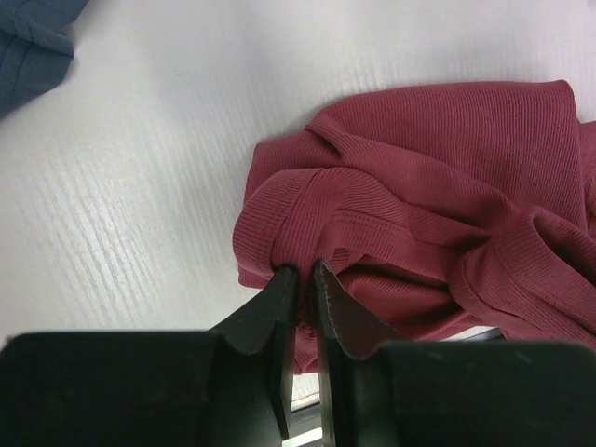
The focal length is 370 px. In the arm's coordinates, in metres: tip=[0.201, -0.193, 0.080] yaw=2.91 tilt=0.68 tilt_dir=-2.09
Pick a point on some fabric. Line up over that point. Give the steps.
Fabric: pixel (443, 197)
Spot straight below the gripper: (305, 270)
Gap right in the picture ~ 0.086 m
Gap up in the picture ~ 0.020 m
Picture right, in the arm's axes = (cos(yaw), sin(yaw)) = (cos(2.91), sin(2.91)) = (-0.973, 0.230)
Picture up, in the arm's axes = (-sin(yaw), cos(yaw)) = (-0.230, -0.973)
Move = gap right * picture right + gap up * picture up = 0.086 * (-0.973, 0.230) + 0.020 * (-0.230, -0.973) = (-0.088, 0.000) m
Target = tip + move = (0.201, -0.193) + (-0.088, 0.000) = (0.113, -0.193) m
Distance to move = sqrt((-0.088)**2 + 0.000**2) = 0.088 m
Lined up before moving (within 0.02 m)? 0.088 >= 0.02, so no
